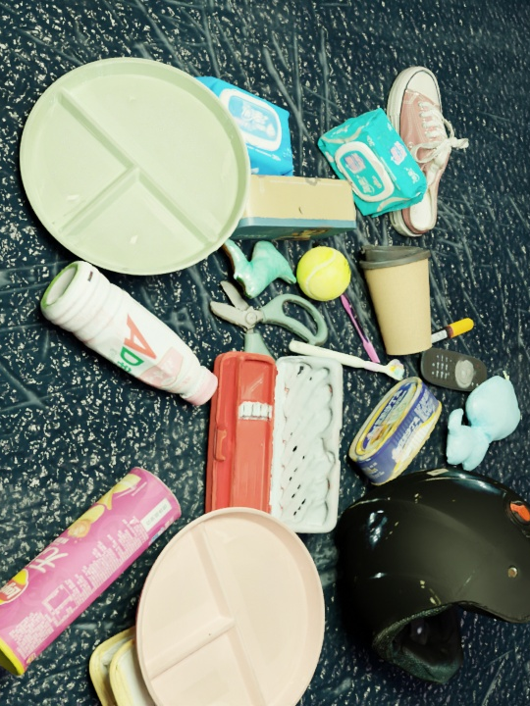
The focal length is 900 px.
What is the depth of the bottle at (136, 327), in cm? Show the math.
Edges: (52, 279), (216, 389)
Real size across the view ≈ 20.3 cm
Size in the image = √((216 − 52)² + (389 − 279)²) = 197 px
Distance = focal length × real size ÷ size in the image = 900 × 20.3 ÷ 197 = 92.7 cm
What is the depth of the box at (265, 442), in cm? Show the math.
Edges: (298, 356), (298, 533)
Real size across the view ≈ 19.9 cm
Size in the image = 533 − 356 = 177 px
Distance = focal length × real size ÷ size in the image = 900 × 19.9 ÷ 177 = 101.2 cm
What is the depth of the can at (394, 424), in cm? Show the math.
Edges: (429, 388), (362, 472)
Real size across the view ≈ 13.6 cm
Size in the image = √((429 − 362)² + (472 − 388)²) = 107 px
Distance = focal length × real size ÷ size in the image = 900 × 13.6 ÷ 107 = 114.4 cm
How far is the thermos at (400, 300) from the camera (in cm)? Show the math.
Edges: (394, 245), (397, 355)
Real size across the view ≈ 14.2 cm
Size in the image = √((397 − 394)² + (355 − 245)²) = 110 px
Distance = focal length × real size ÷ size in the image = 900 × 14.2 ÷ 110 = 116.2 cm
